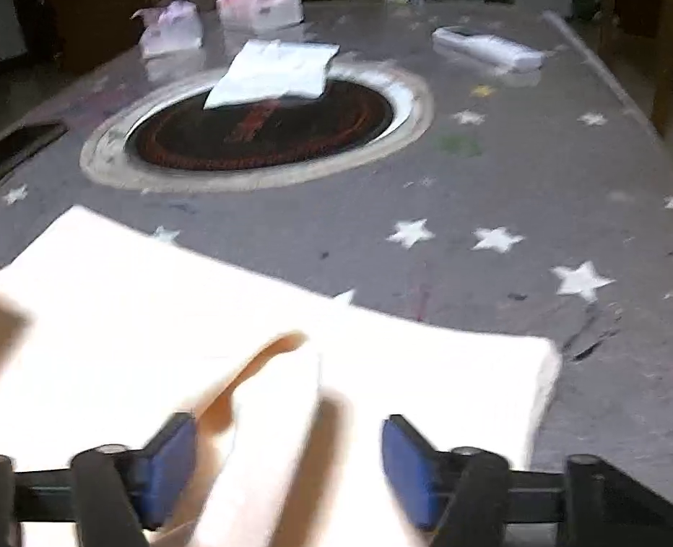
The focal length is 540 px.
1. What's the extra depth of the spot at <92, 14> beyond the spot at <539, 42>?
2.631 meters
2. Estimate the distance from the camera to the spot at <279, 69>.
0.547 meters
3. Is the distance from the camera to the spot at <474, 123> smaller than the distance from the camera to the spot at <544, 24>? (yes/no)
yes
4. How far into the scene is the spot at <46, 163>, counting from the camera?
0.429 meters
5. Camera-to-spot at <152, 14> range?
0.715 meters
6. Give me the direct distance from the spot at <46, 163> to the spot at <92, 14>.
3.660 meters
